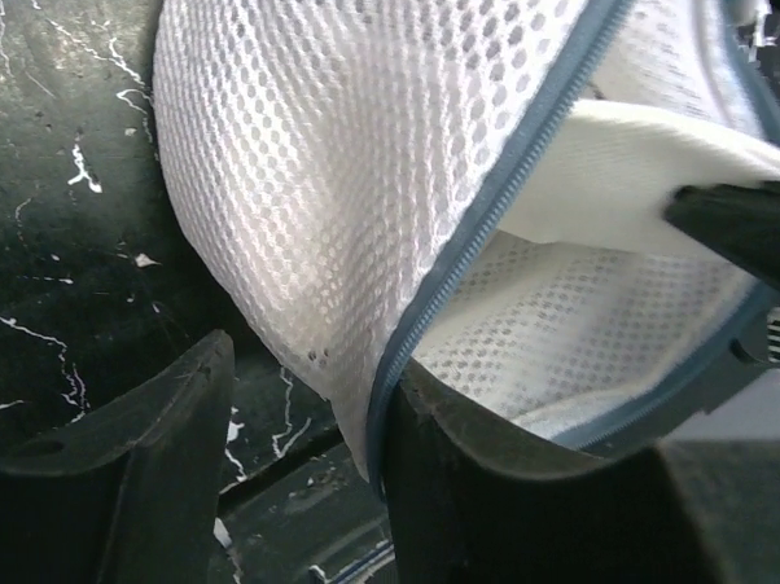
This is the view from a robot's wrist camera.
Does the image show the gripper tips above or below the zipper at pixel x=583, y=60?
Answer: The gripper tips appear below the zipper at pixel x=583, y=60 in the image.
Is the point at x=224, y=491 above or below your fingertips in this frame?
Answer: In the frame, the point at x=224, y=491 is below the fingertips.
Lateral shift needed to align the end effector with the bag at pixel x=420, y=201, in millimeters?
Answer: Should be 22 millimeters to the right.
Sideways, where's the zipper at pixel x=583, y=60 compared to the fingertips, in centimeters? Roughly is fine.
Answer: Close to 5 centimeters to the right.
